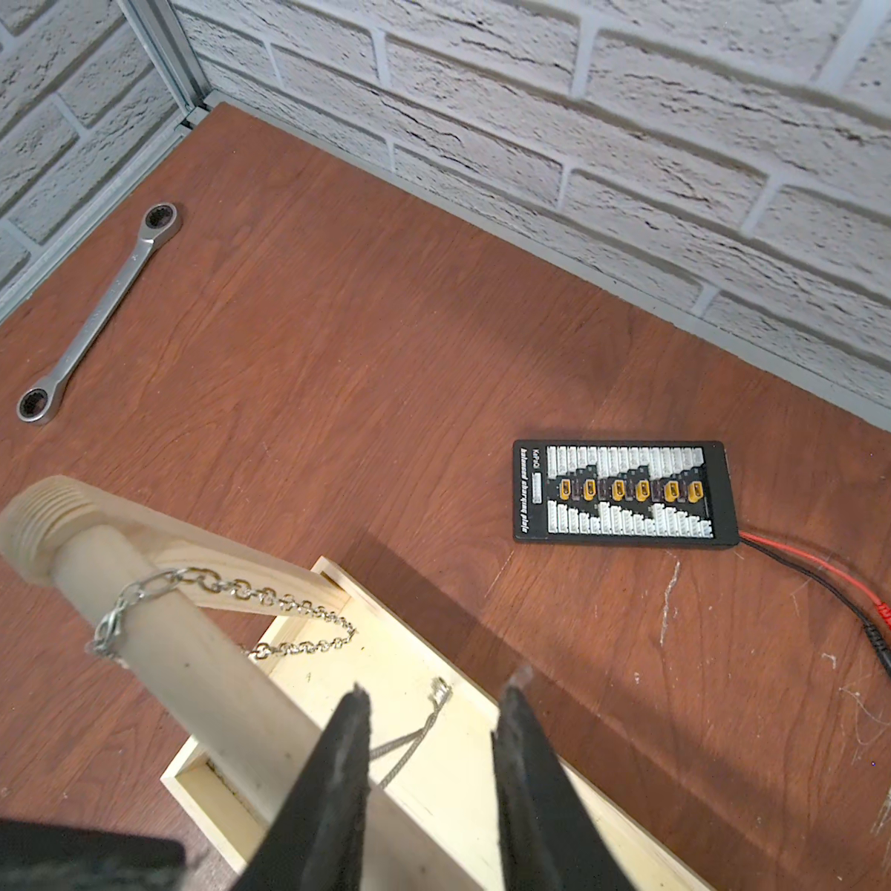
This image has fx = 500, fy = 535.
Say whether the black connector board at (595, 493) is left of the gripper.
no
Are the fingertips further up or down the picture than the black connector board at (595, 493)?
down
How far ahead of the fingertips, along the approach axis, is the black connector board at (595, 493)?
~8.9 in
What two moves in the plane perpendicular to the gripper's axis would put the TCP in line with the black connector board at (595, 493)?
right 4.2 in, down 3.8 in
